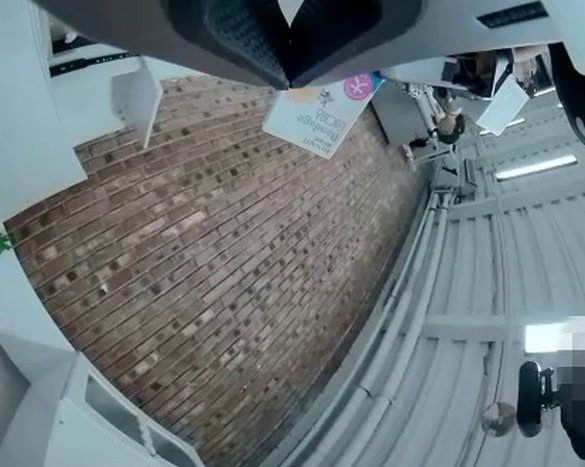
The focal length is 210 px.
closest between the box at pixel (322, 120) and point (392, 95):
The box at pixel (322, 120)
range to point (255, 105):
1.21 metres
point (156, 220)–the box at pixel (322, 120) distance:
0.91 metres
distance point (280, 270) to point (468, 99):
1.19 metres
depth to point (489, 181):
3.08 metres
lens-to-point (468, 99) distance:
0.18 metres
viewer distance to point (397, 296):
1.88 metres
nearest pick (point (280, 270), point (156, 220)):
Point (156, 220)
